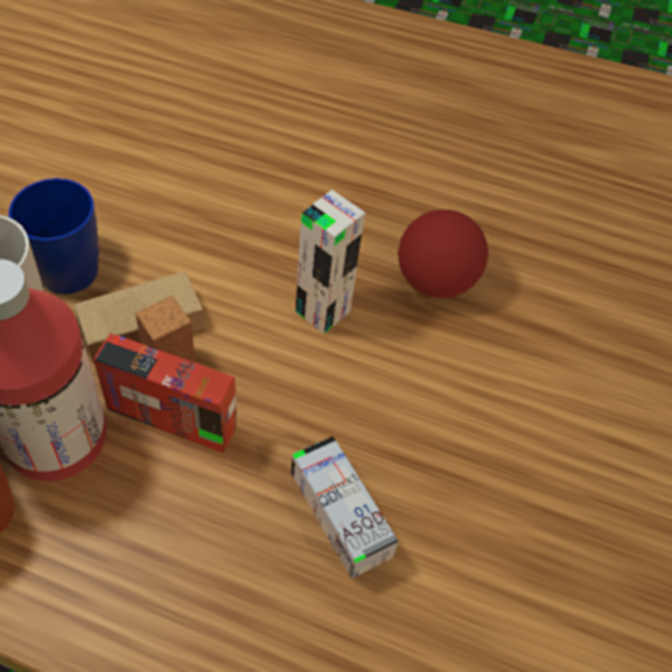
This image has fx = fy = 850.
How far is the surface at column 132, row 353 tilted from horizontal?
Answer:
About 0 degrees.
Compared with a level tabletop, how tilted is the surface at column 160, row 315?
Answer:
About 0 degrees.
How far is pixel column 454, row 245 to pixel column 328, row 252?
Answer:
About 3.9 in.
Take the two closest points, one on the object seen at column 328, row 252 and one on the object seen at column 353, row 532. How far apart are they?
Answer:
About 3.8 in.
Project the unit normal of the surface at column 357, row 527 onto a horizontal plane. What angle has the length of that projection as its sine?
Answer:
About 0 degrees.
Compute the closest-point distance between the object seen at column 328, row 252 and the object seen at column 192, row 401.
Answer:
About 3.9 in.
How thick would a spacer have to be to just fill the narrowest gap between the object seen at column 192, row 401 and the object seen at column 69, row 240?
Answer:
About 3.3 in.
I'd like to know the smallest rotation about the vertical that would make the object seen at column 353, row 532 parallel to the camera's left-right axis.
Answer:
About 60 degrees.
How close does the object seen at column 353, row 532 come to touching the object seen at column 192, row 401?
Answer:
About 1.8 in.
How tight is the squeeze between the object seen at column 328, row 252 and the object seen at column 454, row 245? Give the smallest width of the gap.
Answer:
About 1.6 in.
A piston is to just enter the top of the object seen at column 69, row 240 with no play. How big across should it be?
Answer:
About 2.2 in.
